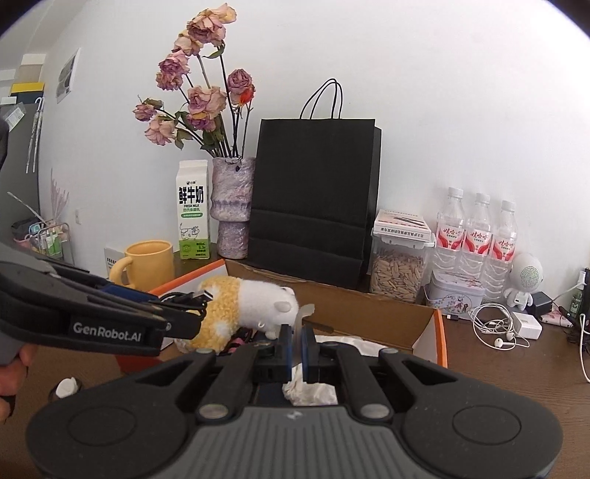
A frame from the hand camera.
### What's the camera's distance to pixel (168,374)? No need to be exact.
approx. 7 cm

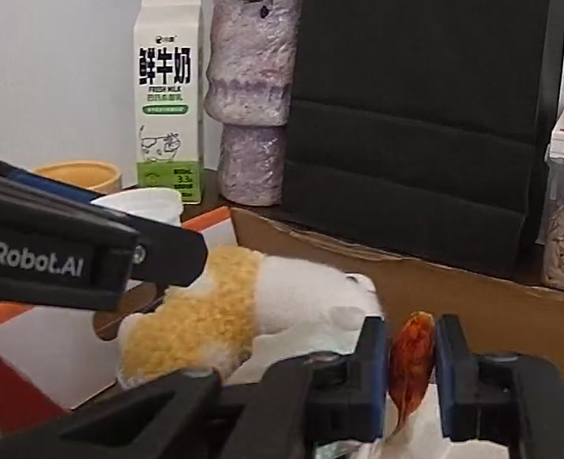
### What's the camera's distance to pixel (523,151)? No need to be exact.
approx. 46 cm

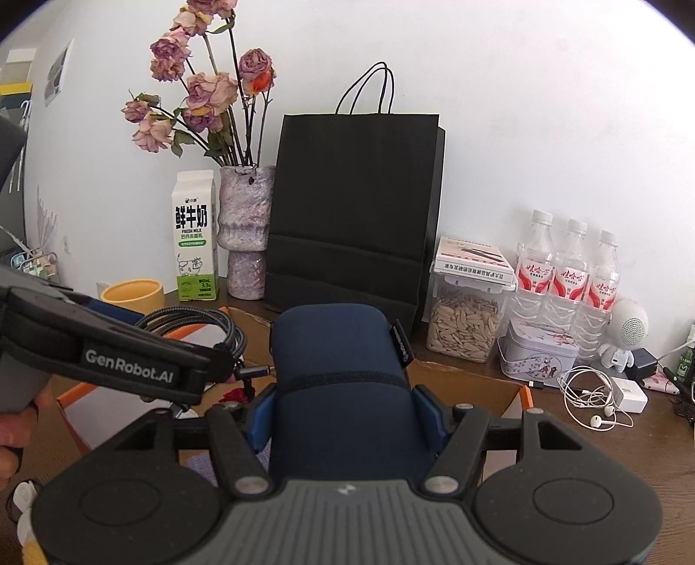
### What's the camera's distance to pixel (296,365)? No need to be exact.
approx. 13 cm

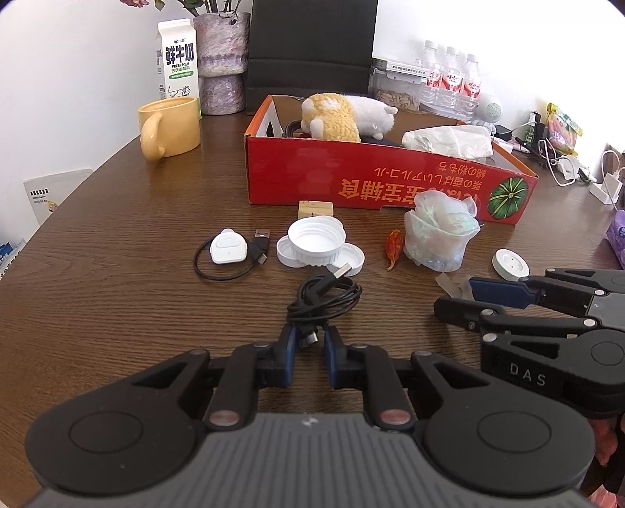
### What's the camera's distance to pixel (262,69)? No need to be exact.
approx. 50 cm

